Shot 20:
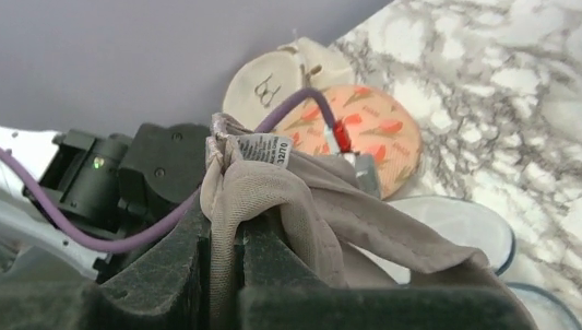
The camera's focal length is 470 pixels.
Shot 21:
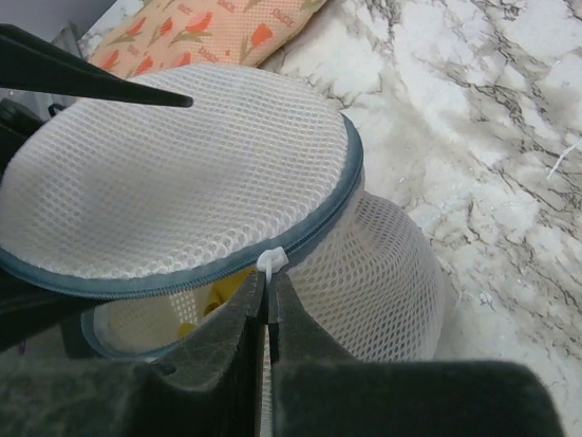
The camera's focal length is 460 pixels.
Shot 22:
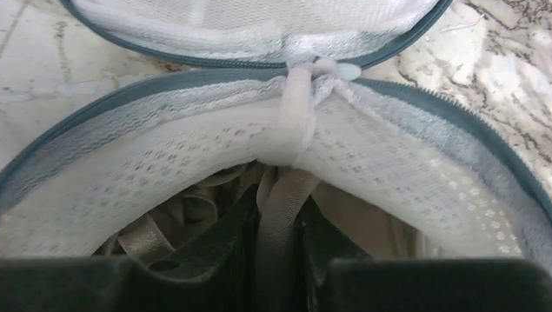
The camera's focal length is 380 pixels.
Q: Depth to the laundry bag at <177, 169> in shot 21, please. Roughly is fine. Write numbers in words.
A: Eighteen centimetres
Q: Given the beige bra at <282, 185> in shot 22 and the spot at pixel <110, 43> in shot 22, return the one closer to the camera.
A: The beige bra at <282, 185> in shot 22
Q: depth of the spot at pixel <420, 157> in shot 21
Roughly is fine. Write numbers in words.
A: Thirty-three centimetres
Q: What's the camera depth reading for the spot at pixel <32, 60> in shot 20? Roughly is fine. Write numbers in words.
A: Sixty-one centimetres
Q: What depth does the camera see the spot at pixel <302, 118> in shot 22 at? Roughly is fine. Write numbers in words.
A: Ten centimetres
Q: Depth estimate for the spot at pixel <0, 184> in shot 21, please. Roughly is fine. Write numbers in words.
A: Seventeen centimetres
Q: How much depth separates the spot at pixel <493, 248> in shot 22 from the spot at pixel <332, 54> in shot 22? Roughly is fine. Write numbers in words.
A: Five centimetres
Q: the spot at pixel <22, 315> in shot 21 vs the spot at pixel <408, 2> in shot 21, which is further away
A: The spot at pixel <408, 2> in shot 21
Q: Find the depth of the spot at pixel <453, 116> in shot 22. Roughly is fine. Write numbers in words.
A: Eleven centimetres
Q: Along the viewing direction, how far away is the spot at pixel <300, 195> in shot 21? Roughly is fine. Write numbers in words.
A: Seventeen centimetres
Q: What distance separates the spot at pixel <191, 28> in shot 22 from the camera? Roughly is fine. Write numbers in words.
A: Fifteen centimetres
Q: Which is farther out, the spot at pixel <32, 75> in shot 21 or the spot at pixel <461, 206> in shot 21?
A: The spot at pixel <461, 206> in shot 21
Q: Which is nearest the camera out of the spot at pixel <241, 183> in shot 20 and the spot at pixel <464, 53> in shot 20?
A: The spot at pixel <241, 183> in shot 20
